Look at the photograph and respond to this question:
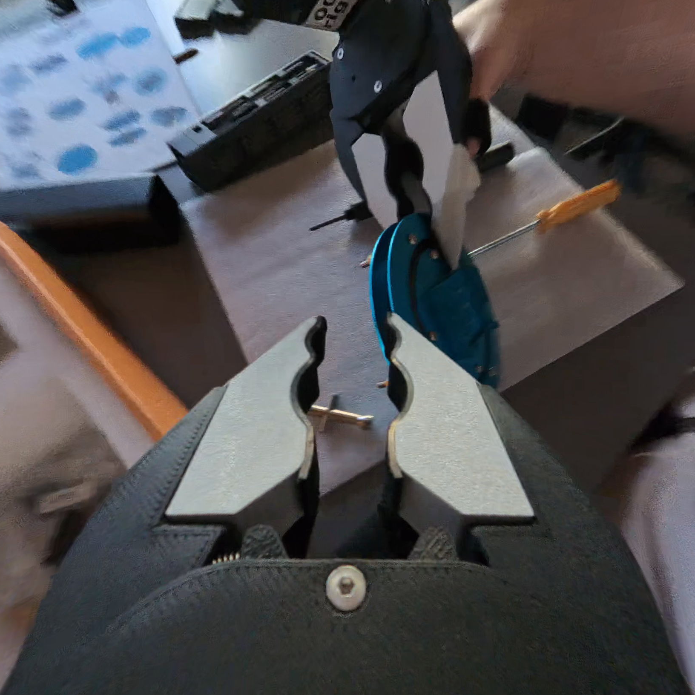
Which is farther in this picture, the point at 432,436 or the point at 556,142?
the point at 556,142

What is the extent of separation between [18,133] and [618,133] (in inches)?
54.15

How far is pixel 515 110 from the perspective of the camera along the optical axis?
3.771 ft

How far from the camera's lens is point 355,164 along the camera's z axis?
0.745 ft

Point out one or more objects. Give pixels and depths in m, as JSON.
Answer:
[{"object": "blue-dotted sheet", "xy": [59, 96], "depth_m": 0.389}, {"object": "disc", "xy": [448, 307], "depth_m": 0.199}, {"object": "black case", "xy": [254, 126], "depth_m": 0.311}, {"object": "orange-handled screwdriver", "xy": [577, 206], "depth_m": 0.267}, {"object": "small metal cross wrench", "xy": [337, 414], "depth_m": 0.227}]

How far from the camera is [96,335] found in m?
0.203

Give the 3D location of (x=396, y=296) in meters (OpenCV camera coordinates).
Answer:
(0.025, -0.026, 0.170)

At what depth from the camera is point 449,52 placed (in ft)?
0.572

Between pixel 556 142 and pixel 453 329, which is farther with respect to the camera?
pixel 556 142

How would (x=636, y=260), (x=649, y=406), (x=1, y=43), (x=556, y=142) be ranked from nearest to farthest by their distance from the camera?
1. (x=649, y=406)
2. (x=636, y=260)
3. (x=556, y=142)
4. (x=1, y=43)

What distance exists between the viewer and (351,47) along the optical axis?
0.211 metres

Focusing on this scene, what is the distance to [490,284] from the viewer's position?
264mm

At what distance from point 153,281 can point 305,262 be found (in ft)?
0.418

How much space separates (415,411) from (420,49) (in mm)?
200

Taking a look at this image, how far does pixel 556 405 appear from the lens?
0.751 feet

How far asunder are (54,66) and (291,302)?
43.2cm

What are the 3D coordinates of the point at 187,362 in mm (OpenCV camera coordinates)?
(-119, 11, 260)

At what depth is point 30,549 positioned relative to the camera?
0.675 ft
